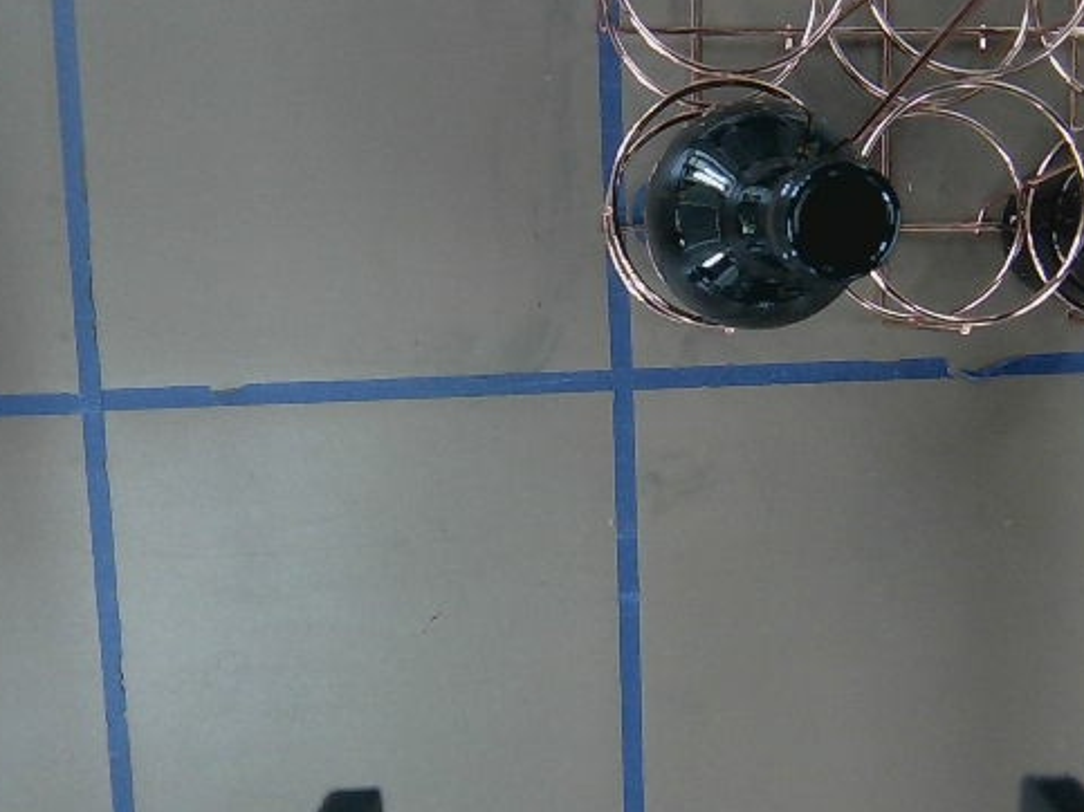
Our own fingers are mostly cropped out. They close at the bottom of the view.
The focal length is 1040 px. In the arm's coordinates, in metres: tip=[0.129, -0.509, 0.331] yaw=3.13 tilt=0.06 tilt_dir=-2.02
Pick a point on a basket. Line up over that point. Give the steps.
Basket: pixel (952, 16)
Spot straight below the gripper: (629, 517)
Gap right in the picture ≈ 0.151 m
Gap up in the picture ≈ 0.228 m
Picture right, in the arm's axes = (cos(yaw), sin(yaw)) = (cos(3.13), sin(3.13)) = (-1.000, 0.012)
Picture up, in the arm's axes = (-sin(yaw), cos(yaw)) = (-0.012, -1.000)
Move = gap right × picture right + gap up × picture up = 0.151 × (-1.000, 0.012) + 0.228 × (-0.012, -1.000) = (-0.154, -0.226) m
Goal = tip + move = (0.129, -0.509) + (-0.154, -0.226) = (-0.025, -0.735) m
Distance to move = √((-0.154)² + (-0.226)²) = 0.273 m
Lined up already (within 0.02 m)? 0.273 ≥ 0.02, so no
